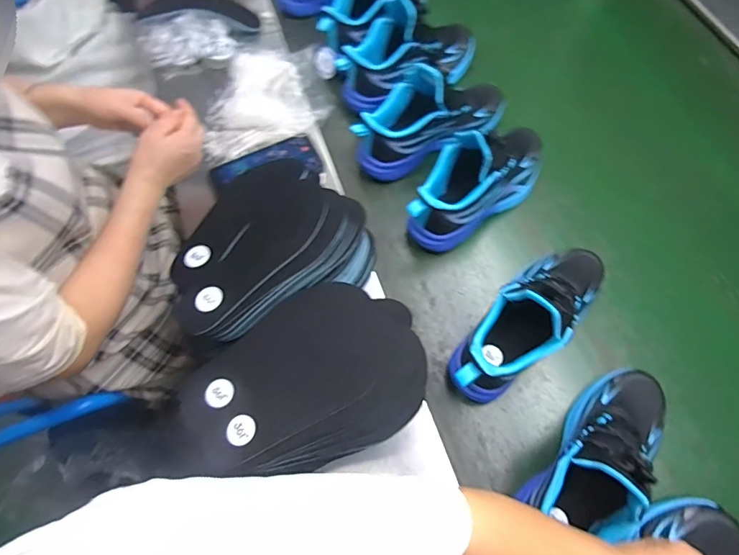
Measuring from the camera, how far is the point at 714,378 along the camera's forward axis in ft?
1.875

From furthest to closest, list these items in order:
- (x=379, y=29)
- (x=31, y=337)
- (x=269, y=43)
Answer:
(x=269, y=43), (x=379, y=29), (x=31, y=337)

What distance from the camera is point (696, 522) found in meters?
0.456

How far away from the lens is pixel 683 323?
59.9 cm

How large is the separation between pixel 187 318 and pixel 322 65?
1.592 ft

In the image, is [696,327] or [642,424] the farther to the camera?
[696,327]

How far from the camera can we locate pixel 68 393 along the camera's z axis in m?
0.618

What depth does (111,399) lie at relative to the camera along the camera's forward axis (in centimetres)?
64.4

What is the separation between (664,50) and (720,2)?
4.65 inches

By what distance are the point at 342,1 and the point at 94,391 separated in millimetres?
722

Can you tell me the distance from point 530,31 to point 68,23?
1003 mm

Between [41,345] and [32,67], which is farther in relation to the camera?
[32,67]

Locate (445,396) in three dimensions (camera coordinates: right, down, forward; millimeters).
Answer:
(99, 153, 569)

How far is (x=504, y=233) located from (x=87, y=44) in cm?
96.2

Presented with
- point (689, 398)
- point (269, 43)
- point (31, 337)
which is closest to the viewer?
point (31, 337)

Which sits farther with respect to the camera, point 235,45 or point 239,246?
point 235,45

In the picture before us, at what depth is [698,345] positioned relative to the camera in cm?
58.9

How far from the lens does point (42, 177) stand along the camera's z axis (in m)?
0.456

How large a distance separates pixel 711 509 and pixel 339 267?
0.493m

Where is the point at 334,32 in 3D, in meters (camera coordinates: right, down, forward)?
(-0.057, -0.404, 0.721)

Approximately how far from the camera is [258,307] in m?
0.497

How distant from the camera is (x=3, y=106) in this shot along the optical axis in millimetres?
473

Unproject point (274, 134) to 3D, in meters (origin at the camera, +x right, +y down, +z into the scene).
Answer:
(-0.154, -0.232, 0.722)
